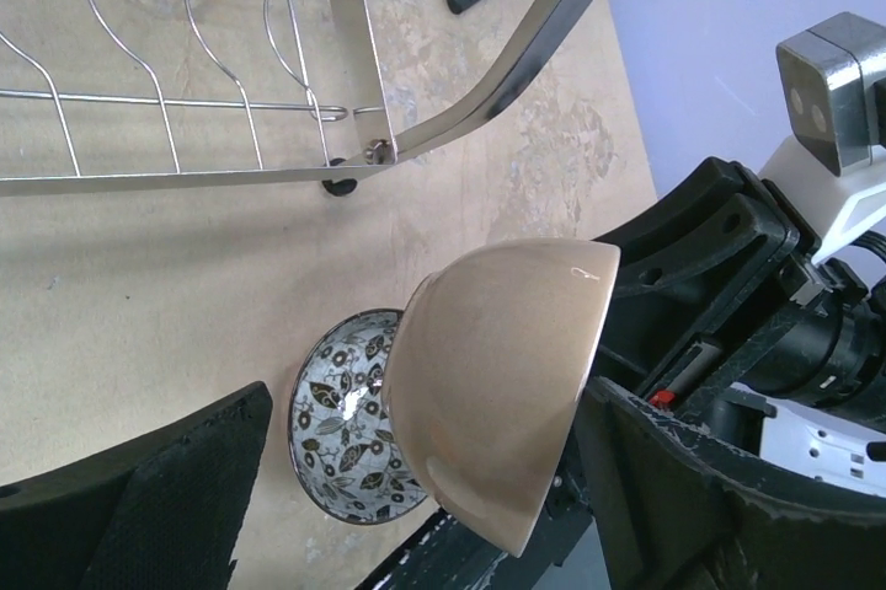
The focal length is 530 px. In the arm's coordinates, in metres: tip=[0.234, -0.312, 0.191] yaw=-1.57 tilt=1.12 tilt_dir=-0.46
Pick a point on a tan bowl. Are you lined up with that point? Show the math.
Tan bowl: at (498, 328)
Spot straight below the gripper: (210, 374)
Error right in the image ≈ 0.017 m
Error up in the image ≈ 0.018 m
Image right, in the arm's axes = (cos(yaw), sin(yaw)) = (cos(-1.57), sin(-1.57)) = (0.001, -1.000)
Image up, in the arm's axes = (-sin(yaw), cos(yaw)) = (1.000, 0.001)
Move = error right × image right + error up × image up = 0.017 × (0.001, -1.000) + 0.018 × (1.000, 0.001) = (0.018, -0.017) m
Target = tip + move = (0.234, -0.312) + (0.018, -0.017) = (0.252, -0.329) m
Distance to move = √(0.018² + (-0.017)²) = 0.025 m
Lined up (within 0.02 m)? 0.025 ≥ 0.02, so no
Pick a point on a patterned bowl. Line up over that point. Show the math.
Patterned bowl: at (357, 482)
Spot straight below the gripper: (210, 374)
Error right in the image ≈ 0.077 m
Error up in the image ≈ -0.063 m
Image right, in the arm's axes = (cos(yaw), sin(yaw)) = (cos(-1.57), sin(-1.57)) = (0.001, -1.000)
Image up, in the arm's axes = (-sin(yaw), cos(yaw)) = (1.000, 0.001)
Move = error right × image right + error up × image up = 0.077 × (0.001, -1.000) + (-0.063) × (1.000, 0.001) = (-0.063, -0.077) m
Target = tip + move = (0.234, -0.312) + (-0.063, -0.077) = (0.171, -0.389) m
Distance to move = √((-0.063)² + (-0.077)²) = 0.099 m
Already lined up (within 0.02 m)? 0.099 ≥ 0.02, so no
